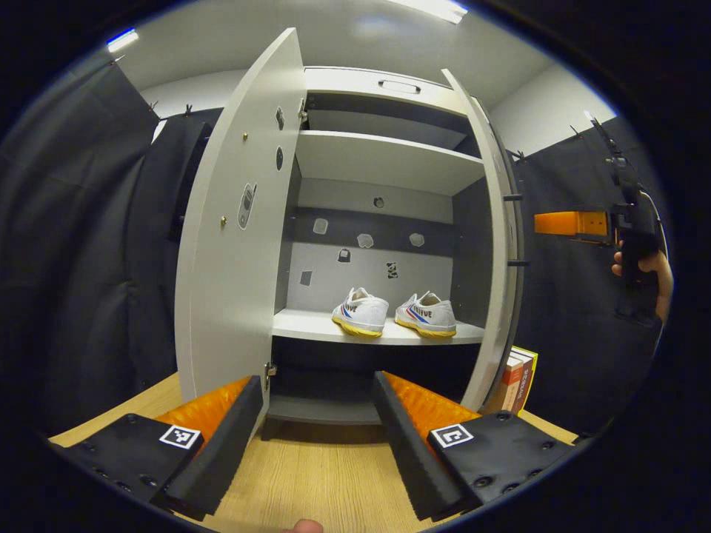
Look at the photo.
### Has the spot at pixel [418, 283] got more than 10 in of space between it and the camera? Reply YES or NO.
YES

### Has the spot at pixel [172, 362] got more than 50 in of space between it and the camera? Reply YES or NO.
NO

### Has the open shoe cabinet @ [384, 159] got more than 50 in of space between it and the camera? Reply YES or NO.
NO

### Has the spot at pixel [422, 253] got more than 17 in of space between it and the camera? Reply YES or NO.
YES

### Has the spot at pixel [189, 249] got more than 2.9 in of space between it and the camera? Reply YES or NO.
YES

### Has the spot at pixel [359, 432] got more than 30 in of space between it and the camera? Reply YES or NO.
NO

